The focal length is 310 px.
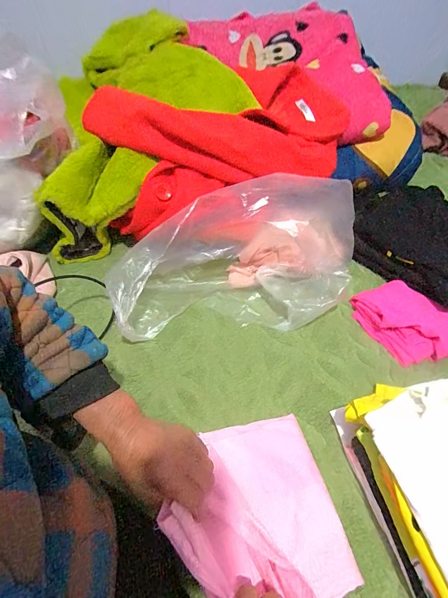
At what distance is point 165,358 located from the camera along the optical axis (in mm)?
521

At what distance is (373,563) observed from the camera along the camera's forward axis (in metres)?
0.35

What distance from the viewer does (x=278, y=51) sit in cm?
77.2

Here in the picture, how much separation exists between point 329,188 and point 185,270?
30.6 centimetres

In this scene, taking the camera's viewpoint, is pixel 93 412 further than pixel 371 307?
No

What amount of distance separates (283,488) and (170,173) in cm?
52.7

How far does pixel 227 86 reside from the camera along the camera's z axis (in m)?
0.58

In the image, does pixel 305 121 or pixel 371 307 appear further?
pixel 305 121

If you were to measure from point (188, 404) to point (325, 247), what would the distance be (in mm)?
352

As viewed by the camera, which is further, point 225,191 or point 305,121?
point 305,121

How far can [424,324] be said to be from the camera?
0.50 m

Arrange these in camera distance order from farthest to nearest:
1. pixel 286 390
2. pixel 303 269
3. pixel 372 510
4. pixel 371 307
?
pixel 303 269 → pixel 371 307 → pixel 286 390 → pixel 372 510

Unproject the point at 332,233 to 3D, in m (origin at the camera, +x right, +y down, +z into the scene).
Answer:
(0.196, -0.118, 0.566)

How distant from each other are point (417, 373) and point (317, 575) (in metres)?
0.31

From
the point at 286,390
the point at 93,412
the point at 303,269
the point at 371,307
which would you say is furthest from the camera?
the point at 303,269

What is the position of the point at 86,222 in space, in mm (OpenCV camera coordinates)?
(-259, -144, 590)

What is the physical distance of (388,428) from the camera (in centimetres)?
34.4

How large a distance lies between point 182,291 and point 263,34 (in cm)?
77.4

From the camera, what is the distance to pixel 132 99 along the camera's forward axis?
1.858ft

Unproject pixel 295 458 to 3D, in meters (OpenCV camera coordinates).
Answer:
(0.094, 0.209, 0.408)

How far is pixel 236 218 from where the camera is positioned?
50.3cm

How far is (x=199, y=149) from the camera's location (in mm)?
552

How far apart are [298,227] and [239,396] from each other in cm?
27.3
